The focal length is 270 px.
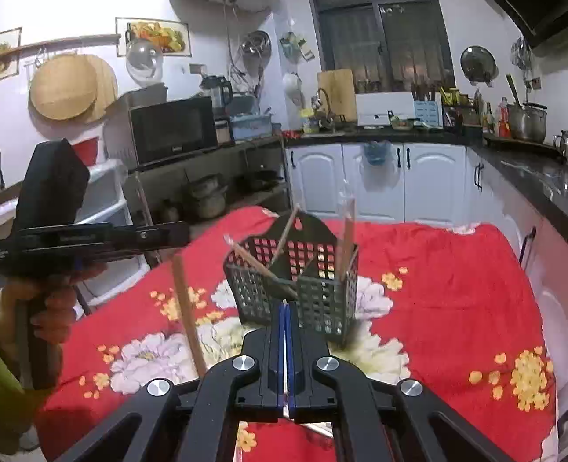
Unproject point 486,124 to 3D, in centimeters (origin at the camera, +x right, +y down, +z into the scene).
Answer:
(144.2, -77.9, 141.3)

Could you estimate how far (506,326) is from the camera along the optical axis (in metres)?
0.270

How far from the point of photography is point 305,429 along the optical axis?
0.229 m

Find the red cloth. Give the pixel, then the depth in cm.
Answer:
[440, 288], 38.8 cm

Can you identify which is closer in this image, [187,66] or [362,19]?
[187,66]

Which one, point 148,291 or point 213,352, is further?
point 148,291

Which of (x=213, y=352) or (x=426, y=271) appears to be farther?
(x=426, y=271)

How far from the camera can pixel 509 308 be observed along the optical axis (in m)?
0.297

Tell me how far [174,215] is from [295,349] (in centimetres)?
144.5

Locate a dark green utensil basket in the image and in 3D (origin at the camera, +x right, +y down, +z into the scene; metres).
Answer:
[300,293], at (0.020, 0.078, 0.334)

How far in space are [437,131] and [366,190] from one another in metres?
0.668

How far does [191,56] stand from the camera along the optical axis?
4.951ft

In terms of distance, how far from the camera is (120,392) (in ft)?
0.912

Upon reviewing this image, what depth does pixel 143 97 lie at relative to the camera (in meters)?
0.970

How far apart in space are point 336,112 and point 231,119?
1.042 m

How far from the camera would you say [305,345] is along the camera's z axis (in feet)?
0.320

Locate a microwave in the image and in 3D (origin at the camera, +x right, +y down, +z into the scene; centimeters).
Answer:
[174,130], at (-47.9, -44.7, 106.5)

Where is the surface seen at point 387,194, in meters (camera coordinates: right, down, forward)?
(0.687, -0.247, 1.695)

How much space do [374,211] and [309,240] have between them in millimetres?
1542

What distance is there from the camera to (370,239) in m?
0.595
